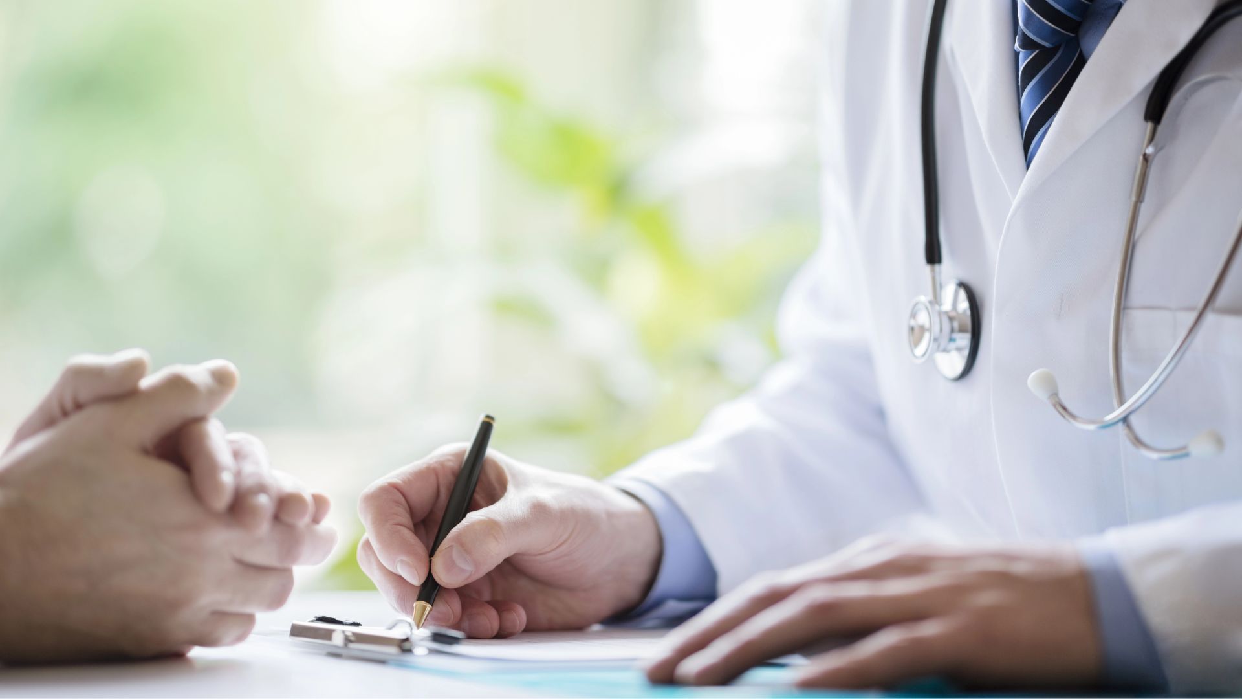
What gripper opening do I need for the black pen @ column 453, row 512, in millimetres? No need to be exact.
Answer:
10 millimetres
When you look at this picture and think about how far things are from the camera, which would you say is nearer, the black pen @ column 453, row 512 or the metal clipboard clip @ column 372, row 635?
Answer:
The metal clipboard clip
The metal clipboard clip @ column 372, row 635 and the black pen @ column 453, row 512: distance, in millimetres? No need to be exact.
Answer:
128 millimetres
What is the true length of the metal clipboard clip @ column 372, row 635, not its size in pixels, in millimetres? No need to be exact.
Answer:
87 millimetres
